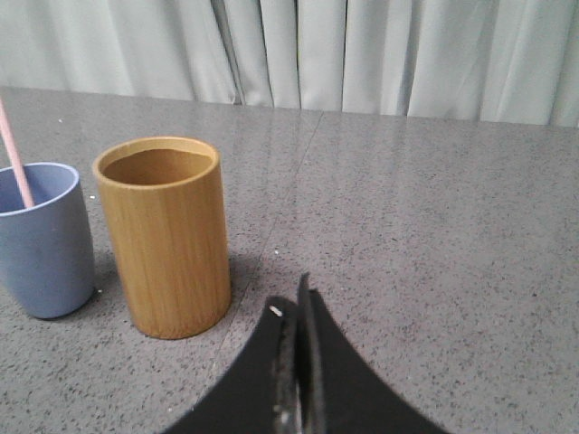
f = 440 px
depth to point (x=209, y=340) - 13.1 inches
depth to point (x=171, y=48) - 30.4 inches
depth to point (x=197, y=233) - 11.8 inches
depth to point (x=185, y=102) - 31.7 inches
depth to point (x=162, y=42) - 30.3 inches
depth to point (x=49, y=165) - 13.7 inches
